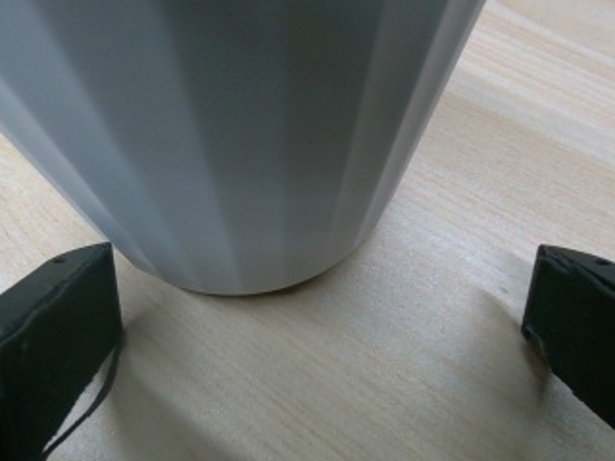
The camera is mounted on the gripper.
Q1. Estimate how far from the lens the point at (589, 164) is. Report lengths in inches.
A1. 4.9

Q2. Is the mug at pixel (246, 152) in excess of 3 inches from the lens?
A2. no

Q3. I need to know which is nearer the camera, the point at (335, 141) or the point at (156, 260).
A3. point at (335, 141)

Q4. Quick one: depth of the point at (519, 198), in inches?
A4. 4.6

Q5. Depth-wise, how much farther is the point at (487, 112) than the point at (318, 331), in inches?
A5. 1.3

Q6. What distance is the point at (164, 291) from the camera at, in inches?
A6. 4.0

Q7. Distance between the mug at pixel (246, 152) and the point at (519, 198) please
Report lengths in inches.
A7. 3.7

